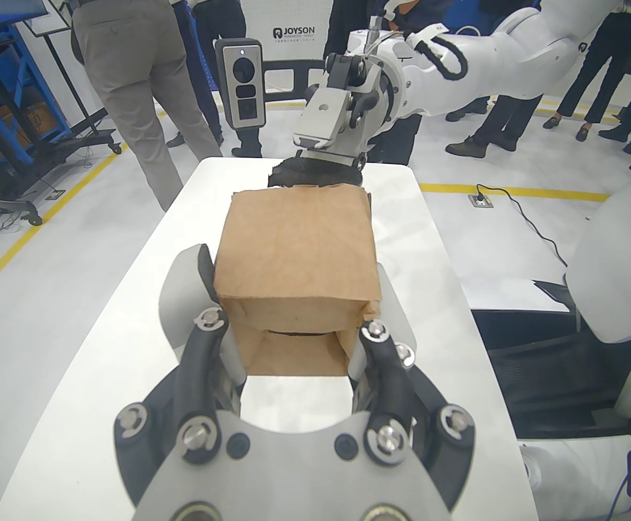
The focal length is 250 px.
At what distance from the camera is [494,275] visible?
1.246m

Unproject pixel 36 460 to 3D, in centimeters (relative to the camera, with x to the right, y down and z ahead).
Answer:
(-32.7, 23.5, 23.1)

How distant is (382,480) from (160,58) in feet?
4.017

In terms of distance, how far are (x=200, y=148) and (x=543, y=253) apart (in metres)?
1.825

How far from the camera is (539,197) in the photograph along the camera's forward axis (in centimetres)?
167.7

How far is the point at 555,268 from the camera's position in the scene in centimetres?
127.9

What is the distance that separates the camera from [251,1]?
2173mm

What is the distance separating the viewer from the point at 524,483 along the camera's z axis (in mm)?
258

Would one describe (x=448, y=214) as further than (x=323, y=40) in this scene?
No

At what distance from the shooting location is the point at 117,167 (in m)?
1.911

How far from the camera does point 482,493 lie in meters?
0.253

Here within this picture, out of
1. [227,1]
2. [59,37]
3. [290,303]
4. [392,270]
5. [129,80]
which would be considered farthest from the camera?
[59,37]

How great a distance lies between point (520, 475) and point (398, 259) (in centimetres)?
33.6

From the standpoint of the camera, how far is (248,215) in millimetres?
129

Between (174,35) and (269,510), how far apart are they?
1248 millimetres

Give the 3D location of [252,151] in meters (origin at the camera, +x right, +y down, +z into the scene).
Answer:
(-0.470, -0.813, 1.868)

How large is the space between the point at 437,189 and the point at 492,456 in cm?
171.1

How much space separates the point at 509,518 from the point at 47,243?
215.2 centimetres

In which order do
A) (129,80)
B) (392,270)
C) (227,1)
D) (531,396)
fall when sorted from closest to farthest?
1. (392,270)
2. (531,396)
3. (129,80)
4. (227,1)

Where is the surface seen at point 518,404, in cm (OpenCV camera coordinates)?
(49.1, 34.6, 60.3)

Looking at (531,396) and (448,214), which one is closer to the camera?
(531,396)

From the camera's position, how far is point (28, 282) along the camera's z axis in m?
1.138
